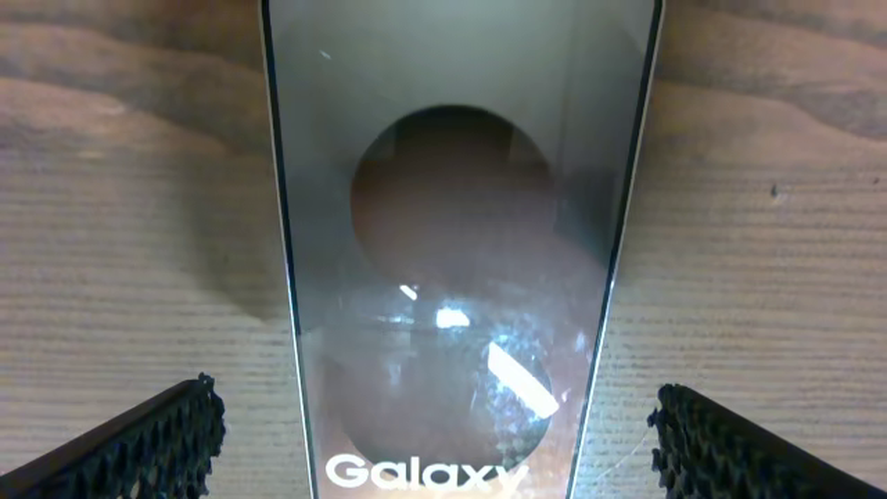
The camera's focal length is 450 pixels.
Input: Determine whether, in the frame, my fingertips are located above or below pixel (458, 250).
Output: Below.
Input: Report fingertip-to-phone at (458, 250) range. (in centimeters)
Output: Approximately 3.5 centimetres.
